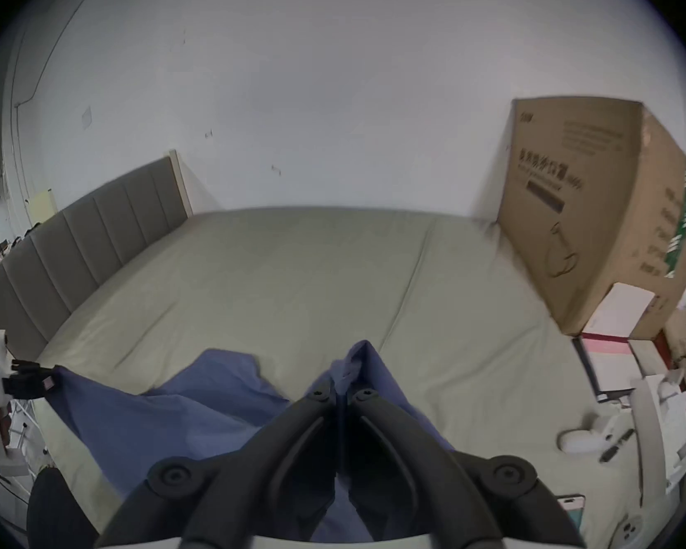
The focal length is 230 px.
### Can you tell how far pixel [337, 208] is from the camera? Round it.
I'd say 37 in.

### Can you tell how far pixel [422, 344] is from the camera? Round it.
I'd say 15 in.

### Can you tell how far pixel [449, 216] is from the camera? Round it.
I'd say 33 in.

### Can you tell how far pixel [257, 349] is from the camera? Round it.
I'd say 15 in.

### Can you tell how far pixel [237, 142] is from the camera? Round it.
I'd say 34 in.

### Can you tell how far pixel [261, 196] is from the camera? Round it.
I'd say 39 in.

